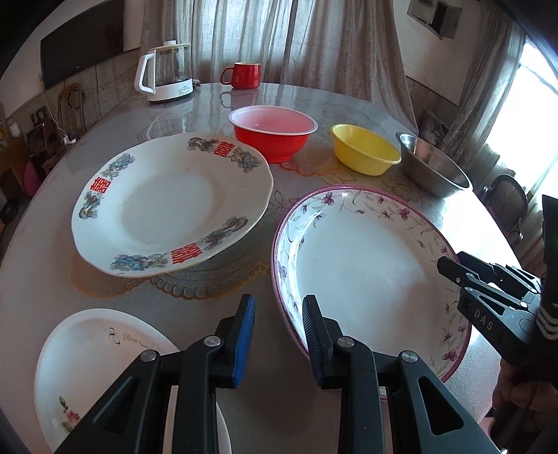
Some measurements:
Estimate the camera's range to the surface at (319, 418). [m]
0.106 metres

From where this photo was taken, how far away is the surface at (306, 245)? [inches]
7.2 inches

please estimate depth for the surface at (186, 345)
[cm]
12.6 centimetres

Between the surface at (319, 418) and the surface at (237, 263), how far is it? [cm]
13.4 centimetres

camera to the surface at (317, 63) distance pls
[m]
1.229 metres

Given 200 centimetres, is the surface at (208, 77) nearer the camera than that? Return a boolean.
true

